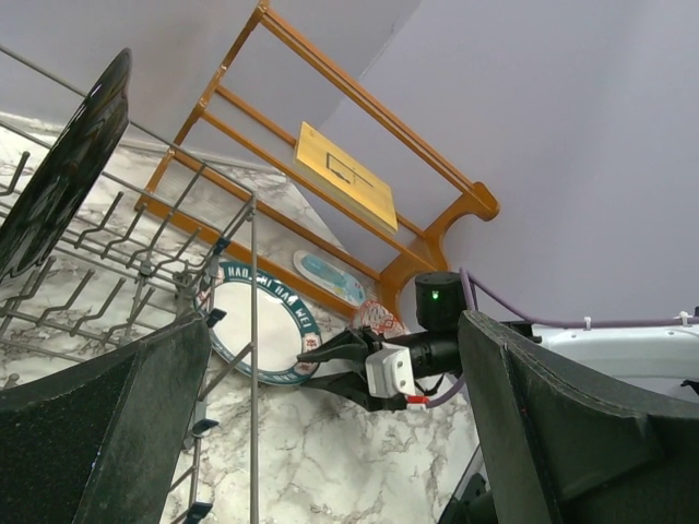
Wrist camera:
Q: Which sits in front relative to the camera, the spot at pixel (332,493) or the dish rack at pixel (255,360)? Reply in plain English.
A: Comparing how far the spot at pixel (332,493) and the dish rack at pixel (255,360) are from the camera, the nearer is the dish rack at pixel (255,360).
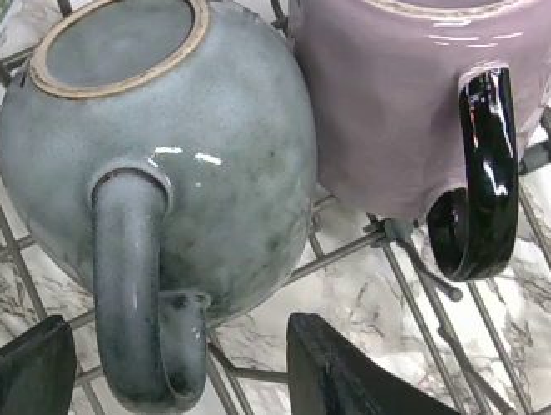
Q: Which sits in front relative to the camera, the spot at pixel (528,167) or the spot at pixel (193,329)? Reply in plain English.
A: Comparing how far the spot at pixel (528,167) and the spot at pixel (193,329) are from the camera, the nearer is the spot at pixel (193,329).
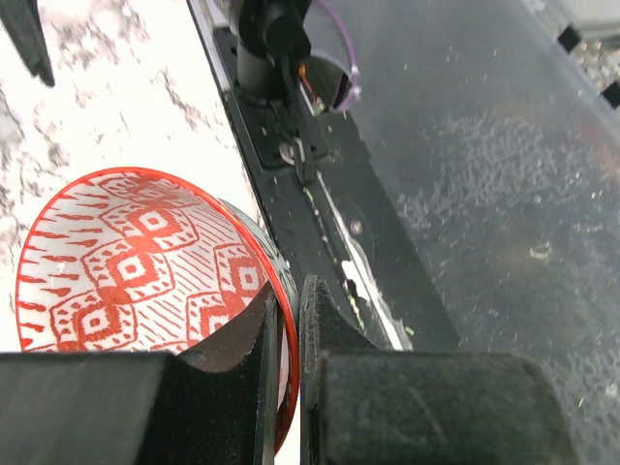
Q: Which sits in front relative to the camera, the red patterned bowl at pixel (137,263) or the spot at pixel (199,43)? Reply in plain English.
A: Comparing how far the red patterned bowl at pixel (137,263) and the spot at pixel (199,43) are from the camera, the nearer is the red patterned bowl at pixel (137,263).
